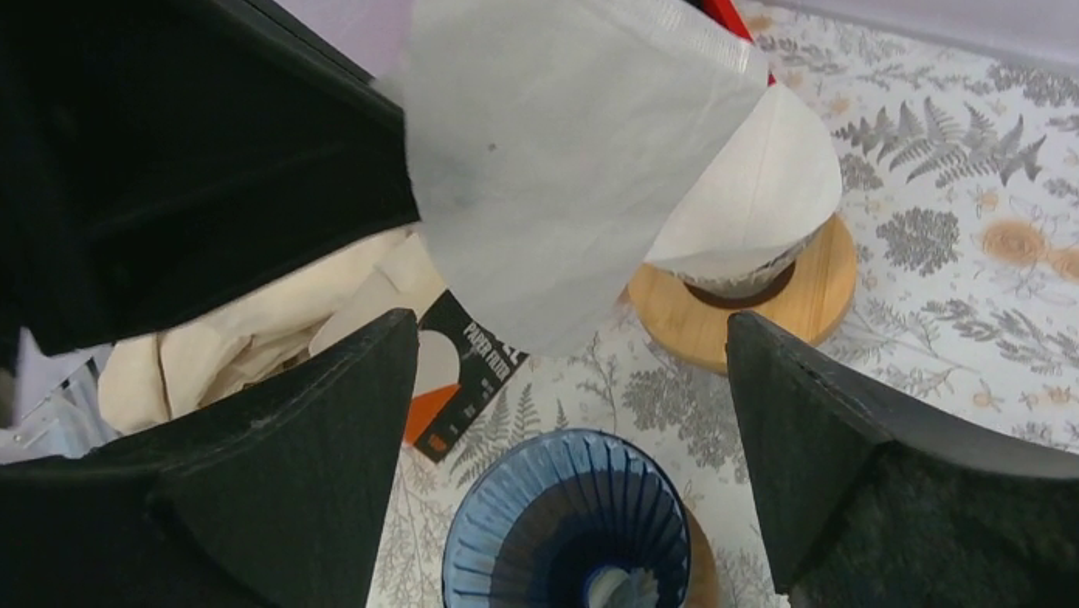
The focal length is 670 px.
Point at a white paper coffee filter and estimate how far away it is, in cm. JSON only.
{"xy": [757, 166], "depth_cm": 33.5}
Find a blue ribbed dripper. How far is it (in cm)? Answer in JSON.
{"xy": [569, 518], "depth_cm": 29.4}
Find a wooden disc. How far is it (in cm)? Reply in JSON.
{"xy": [684, 321], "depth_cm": 34.5}
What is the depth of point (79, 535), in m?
0.051
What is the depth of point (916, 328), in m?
0.456
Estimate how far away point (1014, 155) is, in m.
0.516
